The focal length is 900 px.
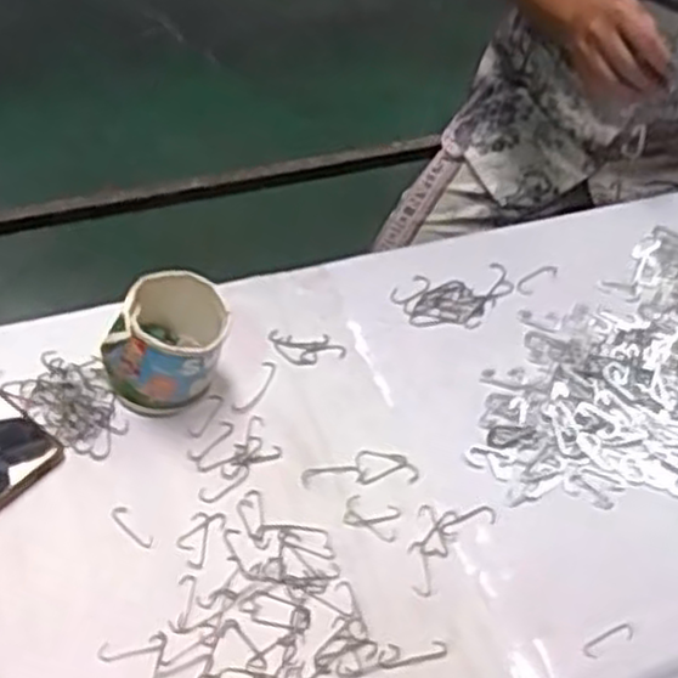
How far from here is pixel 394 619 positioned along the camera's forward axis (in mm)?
590

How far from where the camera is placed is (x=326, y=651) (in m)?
0.57

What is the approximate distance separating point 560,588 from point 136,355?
0.34 m

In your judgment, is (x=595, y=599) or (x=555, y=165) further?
(x=555, y=165)

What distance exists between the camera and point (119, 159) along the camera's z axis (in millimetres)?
2167

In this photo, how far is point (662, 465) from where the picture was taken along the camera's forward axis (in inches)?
27.75

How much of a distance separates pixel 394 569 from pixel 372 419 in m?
0.13

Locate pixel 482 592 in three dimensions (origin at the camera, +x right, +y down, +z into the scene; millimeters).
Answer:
(99, 174, 613)

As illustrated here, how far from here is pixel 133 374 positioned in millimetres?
660

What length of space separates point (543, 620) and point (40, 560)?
1.127 feet

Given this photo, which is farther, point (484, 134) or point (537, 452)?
point (484, 134)

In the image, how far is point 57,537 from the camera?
60.6cm

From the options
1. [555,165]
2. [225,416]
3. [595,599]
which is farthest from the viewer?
[555,165]

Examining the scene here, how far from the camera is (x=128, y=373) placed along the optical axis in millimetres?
664

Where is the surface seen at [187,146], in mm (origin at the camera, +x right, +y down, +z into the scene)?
(-377, -476, 2267)

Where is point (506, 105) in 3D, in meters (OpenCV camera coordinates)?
(0.203, -0.284, 1.146)

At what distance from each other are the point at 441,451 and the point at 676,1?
1.914 feet

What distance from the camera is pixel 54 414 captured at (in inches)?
26.51

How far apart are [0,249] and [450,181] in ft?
4.08

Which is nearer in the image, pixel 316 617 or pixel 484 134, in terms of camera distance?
pixel 316 617

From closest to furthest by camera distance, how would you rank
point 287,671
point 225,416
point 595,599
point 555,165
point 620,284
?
point 287,671 < point 595,599 < point 225,416 < point 620,284 < point 555,165

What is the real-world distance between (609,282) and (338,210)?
112.8cm

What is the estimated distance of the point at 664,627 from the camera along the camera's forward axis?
61.0cm
